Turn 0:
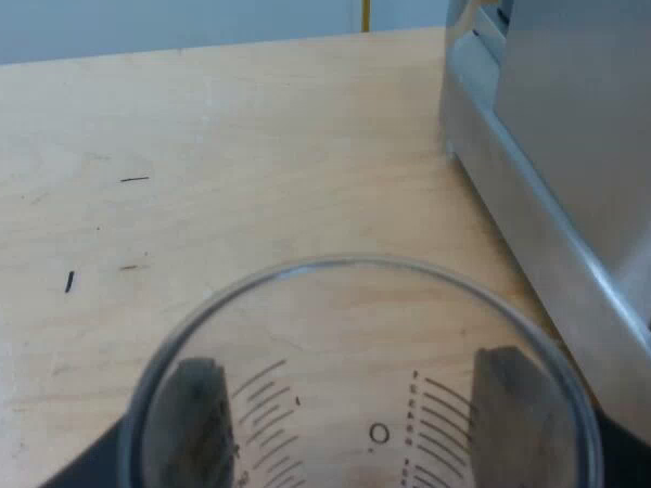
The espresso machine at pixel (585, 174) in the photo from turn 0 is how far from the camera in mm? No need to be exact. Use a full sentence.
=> The distance between the lens and the espresso machine at pixel (585, 174) in the photo from turn 0 is 187 millimetres.
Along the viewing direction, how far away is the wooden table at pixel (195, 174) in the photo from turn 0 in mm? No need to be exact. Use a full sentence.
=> Measured from the camera, the wooden table at pixel (195, 174) in the photo from turn 0 is 316 millimetres away.
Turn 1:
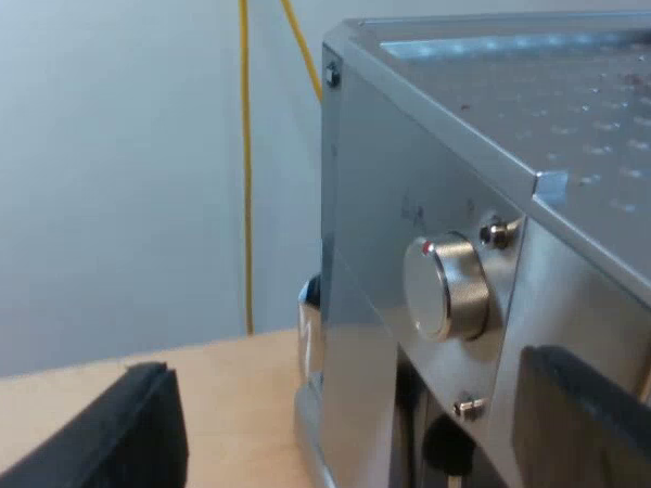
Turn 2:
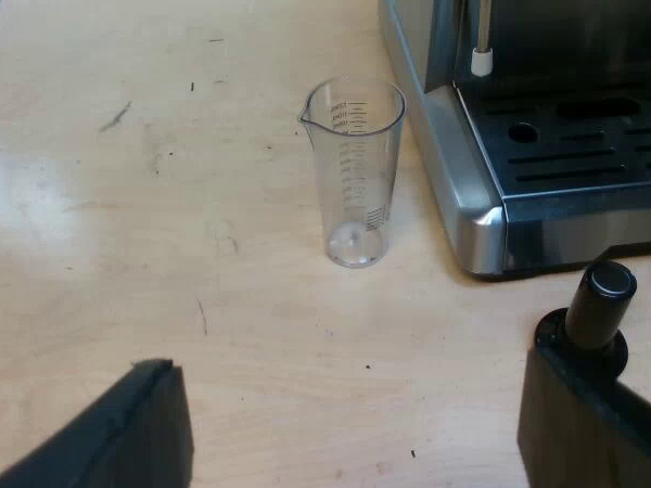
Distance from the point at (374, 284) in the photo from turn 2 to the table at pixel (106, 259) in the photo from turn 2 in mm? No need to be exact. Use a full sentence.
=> In the real scene, the table at pixel (106, 259) in the photo from turn 2 and the point at (374, 284) in the photo from turn 2 are separated by 174 millimetres, point to point.
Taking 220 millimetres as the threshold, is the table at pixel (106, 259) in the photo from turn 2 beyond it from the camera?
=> Yes.
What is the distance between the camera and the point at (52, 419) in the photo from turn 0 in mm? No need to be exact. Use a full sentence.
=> Seen from the camera, the point at (52, 419) in the photo from turn 0 lies at a depth of 212 millimetres.
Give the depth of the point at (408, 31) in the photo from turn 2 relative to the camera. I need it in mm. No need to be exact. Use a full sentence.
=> The range from the camera to the point at (408, 31) in the photo from turn 2 is 486 millimetres.
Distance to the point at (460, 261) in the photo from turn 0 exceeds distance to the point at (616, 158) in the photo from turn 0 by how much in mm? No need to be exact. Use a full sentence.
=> The difference in camera distance, the point at (460, 261) in the photo from turn 0 minus the point at (616, 158) in the photo from turn 0, is 92 millimetres.
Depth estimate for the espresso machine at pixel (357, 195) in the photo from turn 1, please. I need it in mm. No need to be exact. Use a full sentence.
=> From where the picture was taken, the espresso machine at pixel (357, 195) in the photo from turn 1 is about 334 millimetres away.
